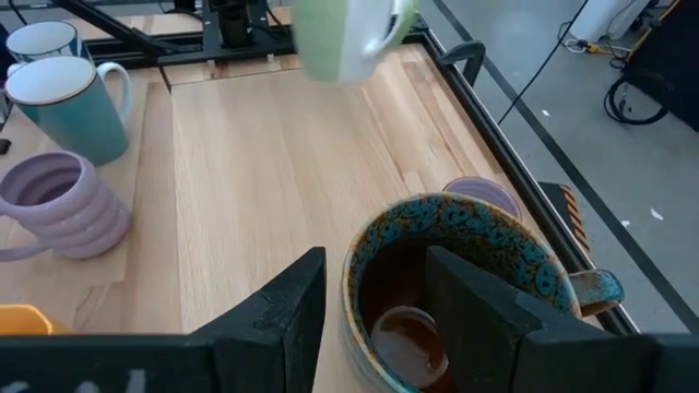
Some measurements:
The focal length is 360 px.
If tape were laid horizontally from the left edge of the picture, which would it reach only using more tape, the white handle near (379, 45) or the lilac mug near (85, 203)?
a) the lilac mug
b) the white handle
b)

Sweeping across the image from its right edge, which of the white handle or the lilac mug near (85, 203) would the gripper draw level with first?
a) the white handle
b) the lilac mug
a)

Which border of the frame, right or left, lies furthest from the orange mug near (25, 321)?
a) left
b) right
b)

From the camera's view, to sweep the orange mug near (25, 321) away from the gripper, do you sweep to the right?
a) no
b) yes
a)

